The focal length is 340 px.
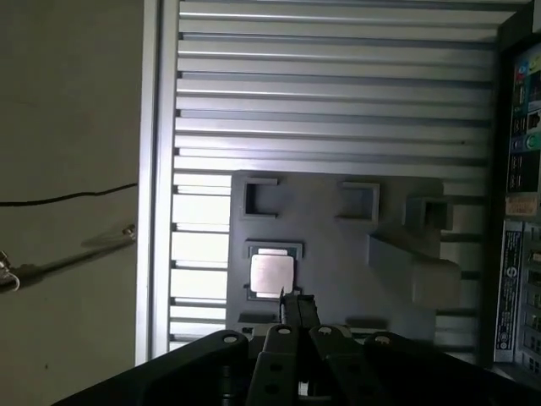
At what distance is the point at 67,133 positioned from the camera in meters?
1.17

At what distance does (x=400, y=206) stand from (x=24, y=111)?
133.9 centimetres

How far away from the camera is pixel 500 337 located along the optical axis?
329 mm

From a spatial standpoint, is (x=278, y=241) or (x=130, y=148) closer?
(x=278, y=241)

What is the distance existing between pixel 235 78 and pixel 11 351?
1.43 metres

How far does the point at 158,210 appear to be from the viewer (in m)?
0.35

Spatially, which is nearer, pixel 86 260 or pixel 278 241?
pixel 278 241

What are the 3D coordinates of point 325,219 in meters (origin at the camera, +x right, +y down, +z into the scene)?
(0.055, 0.013, 0.342)

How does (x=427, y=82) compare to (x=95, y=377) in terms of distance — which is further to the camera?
(x=95, y=377)

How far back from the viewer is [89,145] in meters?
1.17

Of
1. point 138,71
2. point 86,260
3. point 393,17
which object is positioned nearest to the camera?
point 393,17

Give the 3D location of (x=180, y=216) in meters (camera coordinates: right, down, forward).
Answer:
(-0.095, 0.010, 0.351)

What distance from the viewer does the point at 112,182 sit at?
1176 millimetres

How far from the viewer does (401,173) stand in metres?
0.34

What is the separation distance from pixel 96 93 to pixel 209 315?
3.619ft

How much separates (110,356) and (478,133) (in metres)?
1.34

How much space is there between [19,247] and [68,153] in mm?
382

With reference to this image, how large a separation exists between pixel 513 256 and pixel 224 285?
29.1 cm

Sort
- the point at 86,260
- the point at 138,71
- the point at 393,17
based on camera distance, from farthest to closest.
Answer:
the point at 138,71, the point at 86,260, the point at 393,17

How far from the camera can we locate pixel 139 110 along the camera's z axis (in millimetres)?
1169

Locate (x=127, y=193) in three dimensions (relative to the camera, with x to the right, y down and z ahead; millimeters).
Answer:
(-509, -49, 1176)

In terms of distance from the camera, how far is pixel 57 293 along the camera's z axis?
1.20 meters

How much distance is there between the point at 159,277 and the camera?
1.159 ft
